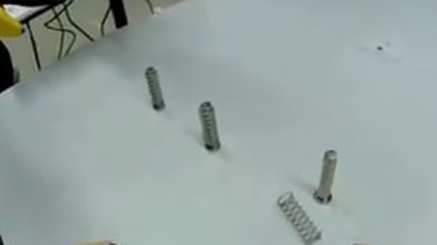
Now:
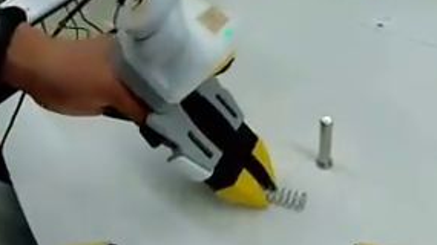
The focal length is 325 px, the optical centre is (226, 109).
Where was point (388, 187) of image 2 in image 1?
[385, 224]
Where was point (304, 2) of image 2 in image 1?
[299, 19]
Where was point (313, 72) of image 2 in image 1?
[308, 95]
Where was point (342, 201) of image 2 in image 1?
[338, 238]
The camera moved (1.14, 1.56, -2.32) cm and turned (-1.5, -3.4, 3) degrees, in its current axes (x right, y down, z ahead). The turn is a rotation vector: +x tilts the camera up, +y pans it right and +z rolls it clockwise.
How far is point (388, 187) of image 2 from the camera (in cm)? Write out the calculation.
In image 1: (385, 224)
Lens distortion: too large to triangulate
Estimated depth ≈ 27.0 cm
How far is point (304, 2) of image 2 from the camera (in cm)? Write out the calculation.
In image 1: (299, 19)
Lens distortion: too large to triangulate
Estimated depth ≈ 63.1 cm
